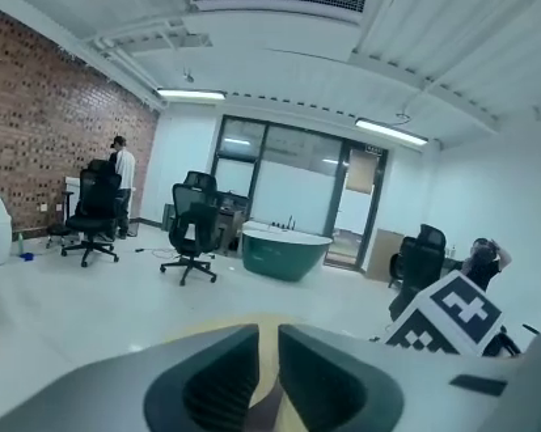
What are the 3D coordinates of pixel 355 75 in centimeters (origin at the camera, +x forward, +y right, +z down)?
(336.9, 169.8, -282.7)

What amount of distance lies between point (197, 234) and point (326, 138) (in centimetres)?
484.2

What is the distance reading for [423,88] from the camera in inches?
108.89

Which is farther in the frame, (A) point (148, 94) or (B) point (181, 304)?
(A) point (148, 94)

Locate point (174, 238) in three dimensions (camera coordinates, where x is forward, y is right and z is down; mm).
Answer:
(2974, -1525, 359)

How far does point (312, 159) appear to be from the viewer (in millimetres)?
5863

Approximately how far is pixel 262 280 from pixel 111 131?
5.278m

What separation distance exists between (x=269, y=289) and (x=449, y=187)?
5094 millimetres

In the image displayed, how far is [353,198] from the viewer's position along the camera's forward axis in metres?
5.749

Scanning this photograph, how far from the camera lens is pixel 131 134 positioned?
15.887 feet

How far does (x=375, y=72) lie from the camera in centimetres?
281.6

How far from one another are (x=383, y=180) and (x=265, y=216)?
3.751 meters

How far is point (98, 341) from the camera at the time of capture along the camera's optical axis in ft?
4.398

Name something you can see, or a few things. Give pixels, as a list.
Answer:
- hanger [265,416]

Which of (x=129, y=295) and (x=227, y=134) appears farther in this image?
(x=227, y=134)

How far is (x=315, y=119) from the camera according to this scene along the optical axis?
5.340m

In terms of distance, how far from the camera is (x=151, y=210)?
5.988m

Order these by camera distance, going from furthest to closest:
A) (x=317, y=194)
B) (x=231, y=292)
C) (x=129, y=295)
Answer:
(x=317, y=194), (x=231, y=292), (x=129, y=295)
